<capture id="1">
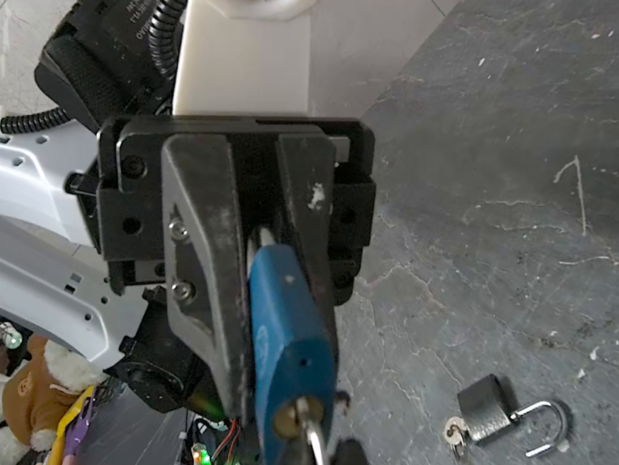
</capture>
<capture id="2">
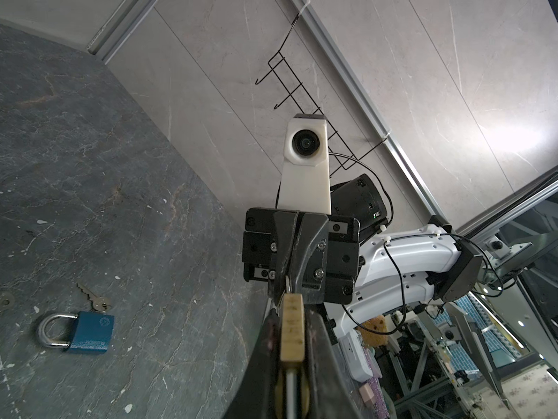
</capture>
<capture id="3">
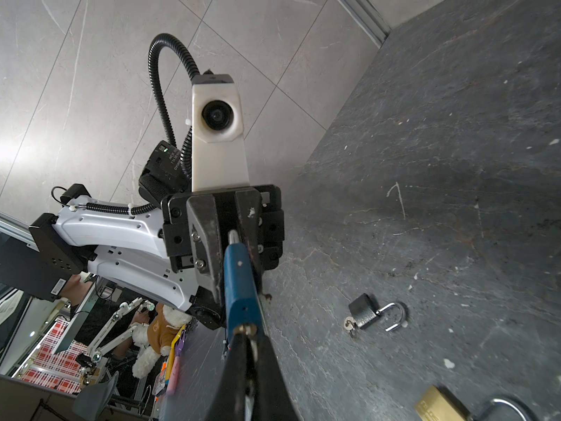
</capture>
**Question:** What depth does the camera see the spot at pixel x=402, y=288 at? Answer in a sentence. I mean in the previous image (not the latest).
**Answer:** It's about 40.2 centimetres away.

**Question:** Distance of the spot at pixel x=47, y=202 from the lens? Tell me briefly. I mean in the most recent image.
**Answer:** 60.2 centimetres, roughly.

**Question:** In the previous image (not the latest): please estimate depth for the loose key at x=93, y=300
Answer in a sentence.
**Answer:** I'd say 29.9 centimetres.

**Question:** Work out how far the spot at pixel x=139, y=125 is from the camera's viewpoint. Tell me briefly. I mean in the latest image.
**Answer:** Approximately 62.1 centimetres.

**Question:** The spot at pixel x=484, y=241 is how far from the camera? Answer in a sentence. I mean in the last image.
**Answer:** Its depth is about 26.0 centimetres.

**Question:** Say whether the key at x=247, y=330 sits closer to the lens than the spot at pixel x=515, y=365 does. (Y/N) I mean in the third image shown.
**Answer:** Y.

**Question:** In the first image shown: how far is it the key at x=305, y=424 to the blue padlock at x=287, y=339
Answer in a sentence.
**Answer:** It's about 1.6 centimetres.

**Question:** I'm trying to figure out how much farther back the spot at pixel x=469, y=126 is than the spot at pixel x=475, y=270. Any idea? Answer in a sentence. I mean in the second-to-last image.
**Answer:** It's 23.3 centimetres farther away.

